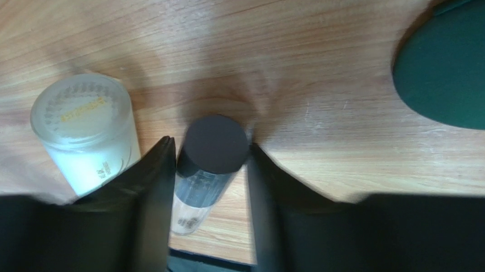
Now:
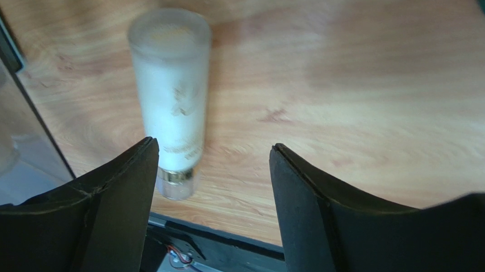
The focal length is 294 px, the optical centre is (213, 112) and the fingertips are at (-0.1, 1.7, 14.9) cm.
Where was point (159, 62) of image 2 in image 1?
[74, 151]
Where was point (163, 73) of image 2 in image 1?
[81, 159]
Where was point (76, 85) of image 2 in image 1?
[1, 131]
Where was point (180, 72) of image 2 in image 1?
[101, 155]
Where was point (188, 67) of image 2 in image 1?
[110, 148]
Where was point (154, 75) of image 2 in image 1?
[71, 163]
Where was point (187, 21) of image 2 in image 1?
[103, 90]
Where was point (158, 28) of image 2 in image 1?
[68, 105]
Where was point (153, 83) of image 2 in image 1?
[72, 170]
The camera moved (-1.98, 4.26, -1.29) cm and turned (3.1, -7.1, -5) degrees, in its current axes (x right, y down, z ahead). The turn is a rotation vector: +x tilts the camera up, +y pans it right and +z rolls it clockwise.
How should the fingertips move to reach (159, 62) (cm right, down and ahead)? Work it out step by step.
In image 1: (74, 151)
Lens distortion: small
Corrected for the turn = (74, 151) rotated by (-3.1, 7.1, 5) degrees = (112, 155)
Parallax in y = 155 − 62 = 93 px
Pixels from centre = 155 − 112 = 43 px
Depth = (focal length × move down − pixels from centre × move ahead) ÷ parallax = (294 × 4.26 − 43 × (-1.29)) ÷ 93 = (1252.44 − (-55.47)) ÷ 93 = 1307.91 ÷ 93 = 14.1 cm
Right of the camera = (x − centre x) × depth ÷ focal length = (159 − 213) × 14.1 ÷ 294 = -2.6 cm
Down from the camera = (y − centre y) × depth ÷ focal length = (62 − 112) × 14.1 ÷ 294 = -2.4 cm
From the fingertips = (right, down, depth) − fingertips = (-2.6, -2.4, 14.1) − (-0.1, 1.7, 14.9) = (-2.5, -4.1, -0.8) cm
Between the fingers? no
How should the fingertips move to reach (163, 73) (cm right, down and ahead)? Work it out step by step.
In image 1: (81, 159)
Lens distortion: small
Corrected for the turn = (81, 159) rotated by (-3.1, 7.1, 5) degrees = (118, 163)
Parallax in y = 163 − 73 = 90 px
Pixels from centre = 163 − 112 = 51 px
Depth = (focal length × move down − pixels from centre × move ahead) ÷ parallax = (294 × 4.26 − 51 × (-1.29)) ÷ 90 = (1252.44 − (-65.79)) ÷ 90 = 1318.23 ÷ 90 = 14.6 cm
Right of the camera = (x − centre x) × depth ÷ focal length = (163 − 213) × 14.6 ÷ 294 = -2.5 cm
Down from the camera = (y − centre y) × depth ÷ focal length = (73 − 112) × 14.6 ÷ 294 = -1.9 cm
From the fingertips = (right, down, depth) − fingertips = (-2.5, -1.9, 14.6) − (-0.1, 1.7, 14.9) = (-2.4, -3.6, -0.3) cm
Between the fingers? no
